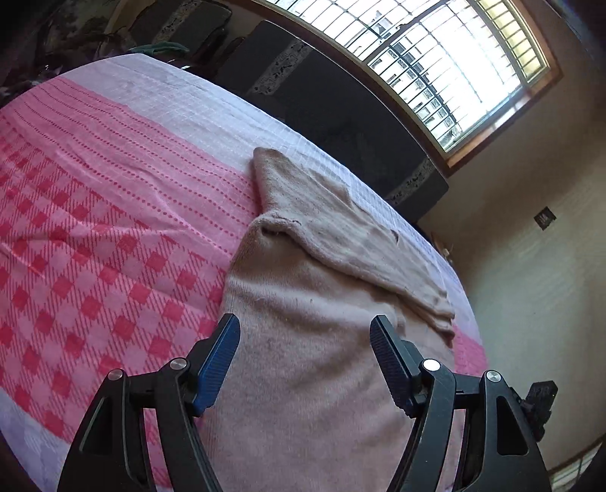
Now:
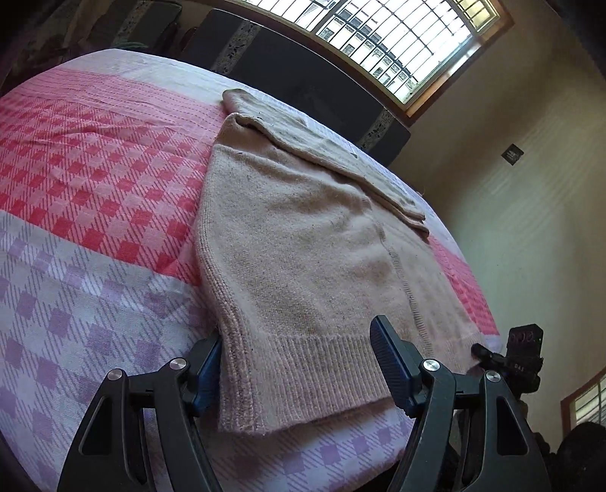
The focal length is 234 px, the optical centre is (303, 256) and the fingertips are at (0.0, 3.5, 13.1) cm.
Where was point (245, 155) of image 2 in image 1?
[270, 299]
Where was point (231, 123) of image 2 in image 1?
[255, 238]
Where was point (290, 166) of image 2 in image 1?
[324, 294]
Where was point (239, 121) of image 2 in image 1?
[267, 230]
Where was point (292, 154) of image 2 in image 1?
[330, 270]
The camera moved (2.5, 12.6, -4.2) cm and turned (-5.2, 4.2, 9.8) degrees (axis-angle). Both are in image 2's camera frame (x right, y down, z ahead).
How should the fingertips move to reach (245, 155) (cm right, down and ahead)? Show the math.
Match in image 1: (270, 299)
Lens distortion: too large to triangulate
Depth ≈ 21.6 cm
Right of the camera ≈ -5.9 cm
Down from the camera ≈ -10.2 cm
Offset = (right, down, depth) − fingertips = (-5.9, -10.2, 21.6) − (0.0, 3.5, 13.1) = (-5.9, -13.7, 8.5) cm
Between the fingers? no
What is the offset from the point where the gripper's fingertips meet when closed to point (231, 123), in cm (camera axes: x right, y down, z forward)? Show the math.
Match in image 1: (255, 238)
Lens distortion: too large to triangulate
Depth ≈ 21.7 cm
Right of the camera ≈ -8.0 cm
Down from the camera ≈ -14.5 cm
Offset = (right, down, depth) − fingertips = (-8.0, -14.5, 21.7) − (0.0, 3.5, 13.1) = (-8.0, -18.0, 8.6) cm
Between the fingers? no
